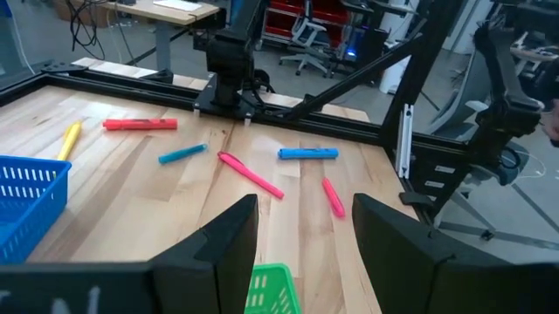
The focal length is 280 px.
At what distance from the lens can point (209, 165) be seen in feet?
1.523

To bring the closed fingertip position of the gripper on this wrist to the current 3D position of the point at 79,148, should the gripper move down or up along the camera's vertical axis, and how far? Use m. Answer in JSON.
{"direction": "up", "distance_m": 0.036}

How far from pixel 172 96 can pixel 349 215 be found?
0.441 m

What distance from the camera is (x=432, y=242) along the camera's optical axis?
67mm

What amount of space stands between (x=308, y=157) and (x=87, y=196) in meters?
0.350

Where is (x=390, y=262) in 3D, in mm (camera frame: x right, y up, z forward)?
(30, -28, 77)

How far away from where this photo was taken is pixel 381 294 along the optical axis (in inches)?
3.29

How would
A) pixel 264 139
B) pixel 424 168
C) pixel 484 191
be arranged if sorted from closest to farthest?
pixel 264 139, pixel 424 168, pixel 484 191

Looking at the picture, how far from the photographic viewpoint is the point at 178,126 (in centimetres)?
54.2

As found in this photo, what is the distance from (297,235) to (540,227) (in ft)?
7.939

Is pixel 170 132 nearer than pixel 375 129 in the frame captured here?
Yes

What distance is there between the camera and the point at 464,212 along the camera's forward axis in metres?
1.921

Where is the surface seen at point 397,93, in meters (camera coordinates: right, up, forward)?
(0.240, 0.137, 0.584)

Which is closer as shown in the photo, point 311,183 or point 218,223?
point 218,223

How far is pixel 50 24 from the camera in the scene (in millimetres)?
3211

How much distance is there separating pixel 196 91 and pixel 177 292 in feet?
2.144

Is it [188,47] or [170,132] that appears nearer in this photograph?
[170,132]

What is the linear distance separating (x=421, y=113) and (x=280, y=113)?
121.91 inches

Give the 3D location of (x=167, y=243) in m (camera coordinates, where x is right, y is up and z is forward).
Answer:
(-0.134, -0.099, 0.329)

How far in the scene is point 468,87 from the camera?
146.0cm

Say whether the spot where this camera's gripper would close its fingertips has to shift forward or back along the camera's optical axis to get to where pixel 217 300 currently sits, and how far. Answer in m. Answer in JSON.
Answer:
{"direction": "back", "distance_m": 0.049}

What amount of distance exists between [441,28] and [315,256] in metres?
0.455

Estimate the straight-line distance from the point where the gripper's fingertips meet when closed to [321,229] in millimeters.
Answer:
300

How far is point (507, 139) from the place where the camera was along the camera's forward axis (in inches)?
24.27

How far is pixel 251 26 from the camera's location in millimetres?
547

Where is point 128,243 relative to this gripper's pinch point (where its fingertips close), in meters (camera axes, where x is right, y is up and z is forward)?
(-0.184, -0.077, 0.210)

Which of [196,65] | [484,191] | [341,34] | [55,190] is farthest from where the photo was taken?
[341,34]
